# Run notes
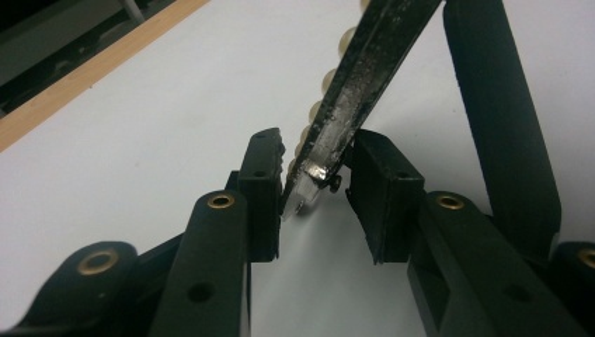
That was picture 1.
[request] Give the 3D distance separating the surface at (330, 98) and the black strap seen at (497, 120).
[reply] approx. 5.1 cm
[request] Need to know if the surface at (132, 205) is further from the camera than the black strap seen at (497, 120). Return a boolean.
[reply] true
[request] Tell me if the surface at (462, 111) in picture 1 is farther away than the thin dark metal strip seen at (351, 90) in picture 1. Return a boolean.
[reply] true
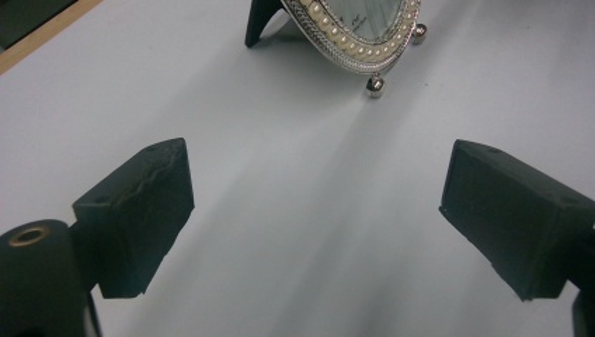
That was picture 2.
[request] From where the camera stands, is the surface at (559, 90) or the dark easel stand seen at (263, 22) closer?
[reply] the surface at (559, 90)
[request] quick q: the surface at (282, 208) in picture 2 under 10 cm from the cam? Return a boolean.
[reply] false
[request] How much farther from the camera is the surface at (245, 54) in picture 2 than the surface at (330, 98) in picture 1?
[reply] 15.4 cm
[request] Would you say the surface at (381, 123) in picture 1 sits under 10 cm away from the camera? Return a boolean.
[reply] false
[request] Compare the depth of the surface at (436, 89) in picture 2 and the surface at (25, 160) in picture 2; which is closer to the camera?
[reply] the surface at (436, 89) in picture 2
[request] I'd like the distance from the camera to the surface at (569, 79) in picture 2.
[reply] approx. 17.2 cm
